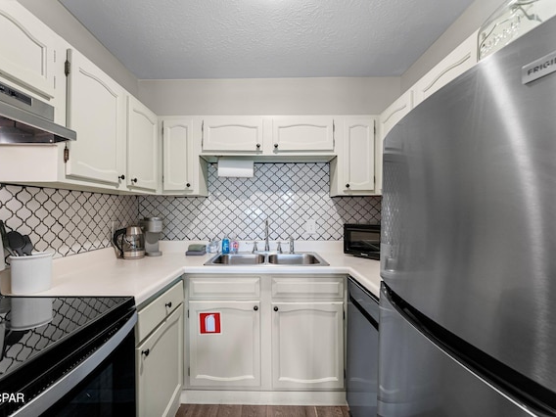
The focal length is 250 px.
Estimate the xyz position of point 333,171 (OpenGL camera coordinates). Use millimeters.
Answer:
(486, 328, -2286)

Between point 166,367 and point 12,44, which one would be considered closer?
point 12,44

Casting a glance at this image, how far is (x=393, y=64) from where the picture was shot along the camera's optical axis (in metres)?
2.21

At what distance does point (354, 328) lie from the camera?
5.19 ft

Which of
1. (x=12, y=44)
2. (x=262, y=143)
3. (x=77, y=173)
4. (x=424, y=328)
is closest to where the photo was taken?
(x=424, y=328)

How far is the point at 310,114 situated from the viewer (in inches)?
94.8

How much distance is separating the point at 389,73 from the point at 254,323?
2.42m

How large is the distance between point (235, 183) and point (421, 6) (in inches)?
71.1

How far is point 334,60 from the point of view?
6.91 ft

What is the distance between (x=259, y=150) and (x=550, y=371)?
1.97 m

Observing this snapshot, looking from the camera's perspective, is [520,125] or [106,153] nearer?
[520,125]

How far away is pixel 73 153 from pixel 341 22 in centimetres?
176

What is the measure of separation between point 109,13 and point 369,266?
2.37 m

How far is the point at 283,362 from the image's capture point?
1769mm

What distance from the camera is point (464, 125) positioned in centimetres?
43

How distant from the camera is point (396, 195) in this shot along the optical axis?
70cm

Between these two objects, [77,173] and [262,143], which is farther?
[262,143]

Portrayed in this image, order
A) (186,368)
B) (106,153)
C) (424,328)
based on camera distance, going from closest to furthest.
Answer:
(424,328), (106,153), (186,368)

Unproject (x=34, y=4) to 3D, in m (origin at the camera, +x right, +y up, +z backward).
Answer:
(-1.33, 1.11, -1.32)

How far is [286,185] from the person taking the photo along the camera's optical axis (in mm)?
2404

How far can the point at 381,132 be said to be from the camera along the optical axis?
6.83 feet

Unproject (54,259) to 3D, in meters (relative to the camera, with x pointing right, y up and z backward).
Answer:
(-1.28, -0.29, -1.40)

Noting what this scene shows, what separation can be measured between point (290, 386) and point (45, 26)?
238 centimetres
